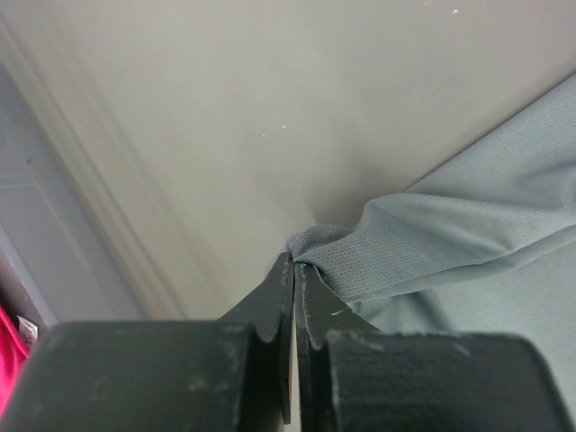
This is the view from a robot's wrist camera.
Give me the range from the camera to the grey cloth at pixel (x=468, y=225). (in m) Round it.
Estimated at 0.18 metres.

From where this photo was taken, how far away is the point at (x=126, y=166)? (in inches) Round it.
I'd say 11 inches.

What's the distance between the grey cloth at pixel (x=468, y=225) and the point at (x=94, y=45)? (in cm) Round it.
Estimated: 29 centimetres.

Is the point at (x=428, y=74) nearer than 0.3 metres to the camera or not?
Yes

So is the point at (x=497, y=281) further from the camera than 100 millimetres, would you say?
Yes

